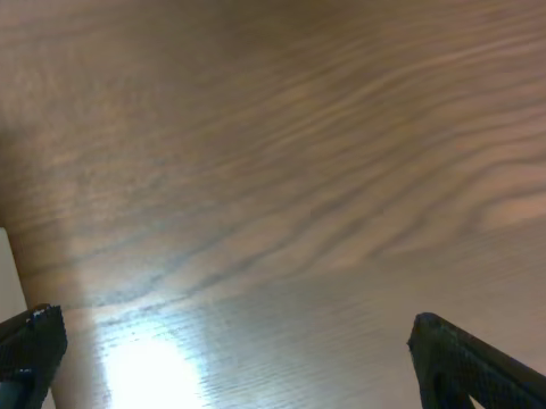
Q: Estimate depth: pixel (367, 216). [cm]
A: Approximately 25.7 centimeters.
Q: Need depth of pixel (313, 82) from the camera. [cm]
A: The camera is 24.3 centimeters from pixel (313, 82).
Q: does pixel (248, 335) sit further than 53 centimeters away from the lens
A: nope
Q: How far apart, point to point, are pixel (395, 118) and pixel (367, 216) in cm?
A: Roughly 6.7 centimeters.
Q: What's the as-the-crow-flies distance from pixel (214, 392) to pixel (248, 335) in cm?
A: My estimate is 4.8 centimeters.
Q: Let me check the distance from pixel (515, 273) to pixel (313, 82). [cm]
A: Roughly 19.5 centimeters in a straight line.
